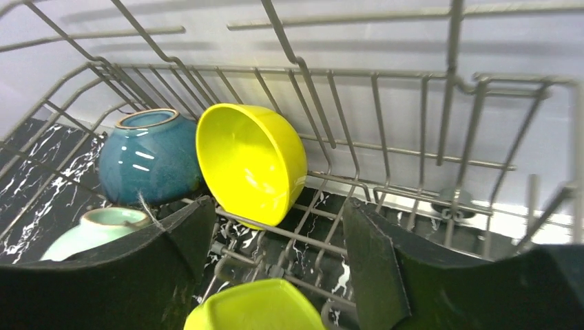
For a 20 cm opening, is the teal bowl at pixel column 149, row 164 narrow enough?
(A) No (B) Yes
(B)
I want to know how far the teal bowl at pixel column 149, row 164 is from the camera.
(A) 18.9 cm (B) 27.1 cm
(B)
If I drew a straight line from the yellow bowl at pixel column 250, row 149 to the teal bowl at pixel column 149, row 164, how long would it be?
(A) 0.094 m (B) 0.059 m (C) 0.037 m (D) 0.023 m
(A)
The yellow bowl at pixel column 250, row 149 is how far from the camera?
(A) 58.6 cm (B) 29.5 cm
(B)
